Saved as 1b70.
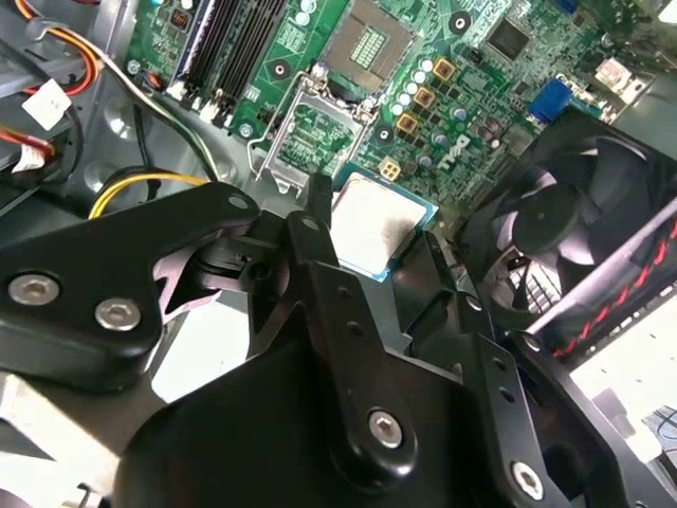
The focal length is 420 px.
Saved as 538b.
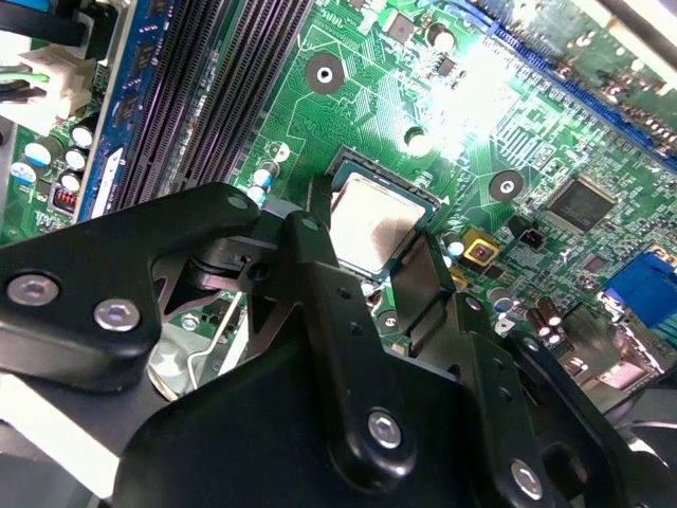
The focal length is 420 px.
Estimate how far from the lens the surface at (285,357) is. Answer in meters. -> 0.075 m
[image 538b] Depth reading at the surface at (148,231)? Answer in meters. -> 0.084 m
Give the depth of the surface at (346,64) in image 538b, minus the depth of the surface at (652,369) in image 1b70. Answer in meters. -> -0.030 m
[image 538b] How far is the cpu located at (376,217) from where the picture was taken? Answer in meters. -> 0.149 m
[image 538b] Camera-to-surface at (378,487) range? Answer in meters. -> 0.059 m
